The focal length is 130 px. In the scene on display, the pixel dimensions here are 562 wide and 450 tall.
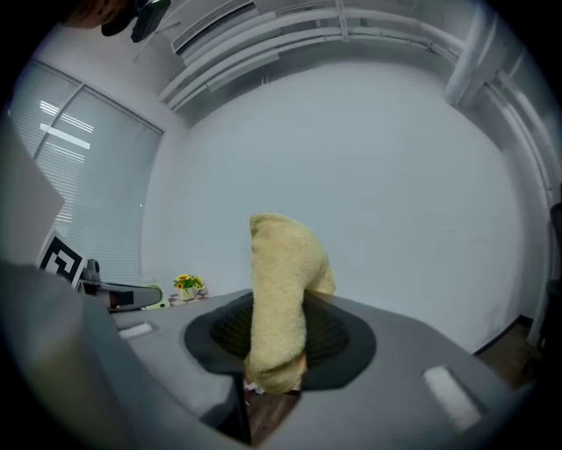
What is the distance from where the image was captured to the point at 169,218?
1065 millimetres

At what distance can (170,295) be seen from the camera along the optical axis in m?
0.686

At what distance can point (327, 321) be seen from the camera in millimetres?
64

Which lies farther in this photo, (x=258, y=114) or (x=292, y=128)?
(x=258, y=114)

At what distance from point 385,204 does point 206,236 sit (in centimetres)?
108.0

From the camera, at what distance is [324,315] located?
6.7 centimetres

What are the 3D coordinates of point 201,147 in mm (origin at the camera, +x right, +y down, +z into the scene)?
(-791, -744, 1074)

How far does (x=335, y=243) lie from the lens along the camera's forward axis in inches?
23.01

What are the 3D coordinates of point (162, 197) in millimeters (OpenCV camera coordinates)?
(-1159, -251, 1016)

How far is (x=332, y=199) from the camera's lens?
62.0cm

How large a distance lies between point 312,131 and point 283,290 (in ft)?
2.945

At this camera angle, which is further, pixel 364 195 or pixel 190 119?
pixel 190 119

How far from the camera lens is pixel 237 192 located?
81.4cm

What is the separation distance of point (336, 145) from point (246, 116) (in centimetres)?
83.4

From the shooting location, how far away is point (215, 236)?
82.1 centimetres

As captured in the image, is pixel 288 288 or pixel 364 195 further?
pixel 364 195

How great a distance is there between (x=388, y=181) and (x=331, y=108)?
0.620 meters

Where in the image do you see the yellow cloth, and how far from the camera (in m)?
[278,281], 0.093 m
